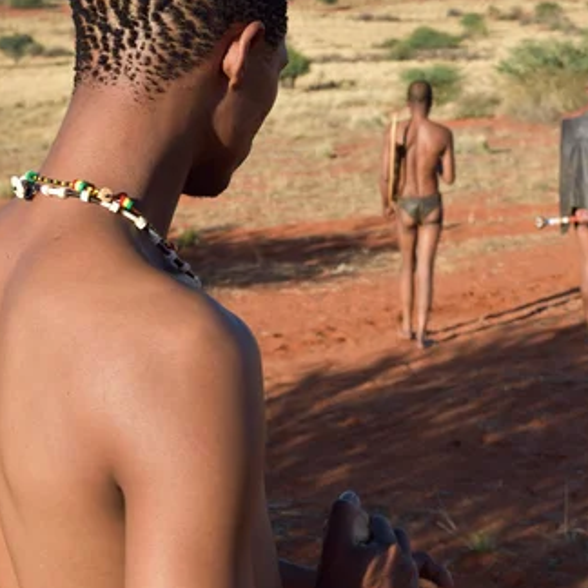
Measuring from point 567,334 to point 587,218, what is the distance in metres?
1.00

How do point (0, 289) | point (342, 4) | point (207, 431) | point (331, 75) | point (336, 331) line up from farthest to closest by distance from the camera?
point (342, 4)
point (331, 75)
point (336, 331)
point (0, 289)
point (207, 431)

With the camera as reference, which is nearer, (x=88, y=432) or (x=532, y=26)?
(x=88, y=432)

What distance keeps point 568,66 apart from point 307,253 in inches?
451

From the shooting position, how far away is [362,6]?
6842cm

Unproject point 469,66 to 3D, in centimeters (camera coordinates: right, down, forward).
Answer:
(484, -629, 3497)

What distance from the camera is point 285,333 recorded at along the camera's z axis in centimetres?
942

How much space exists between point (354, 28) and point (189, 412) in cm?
5373

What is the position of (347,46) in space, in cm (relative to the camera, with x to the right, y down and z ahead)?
(191, -882, 4518)

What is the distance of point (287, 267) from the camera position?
11.7 meters

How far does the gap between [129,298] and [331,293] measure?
945 cm

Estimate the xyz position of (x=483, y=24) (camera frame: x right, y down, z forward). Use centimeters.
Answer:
(718, -1020, 4790)

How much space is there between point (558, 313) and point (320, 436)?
318 centimetres

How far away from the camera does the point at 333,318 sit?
32.0ft

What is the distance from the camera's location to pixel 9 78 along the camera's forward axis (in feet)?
124

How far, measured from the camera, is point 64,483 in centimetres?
118

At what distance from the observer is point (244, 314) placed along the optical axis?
32.9ft

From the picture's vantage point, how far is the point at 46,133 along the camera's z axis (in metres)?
23.5

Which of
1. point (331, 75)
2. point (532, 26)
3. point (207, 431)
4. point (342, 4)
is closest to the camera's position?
point (207, 431)

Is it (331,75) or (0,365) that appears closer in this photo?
(0,365)

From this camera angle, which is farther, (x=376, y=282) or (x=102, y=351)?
(x=376, y=282)

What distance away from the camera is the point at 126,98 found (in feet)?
4.46

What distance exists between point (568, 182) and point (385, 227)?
5.31m
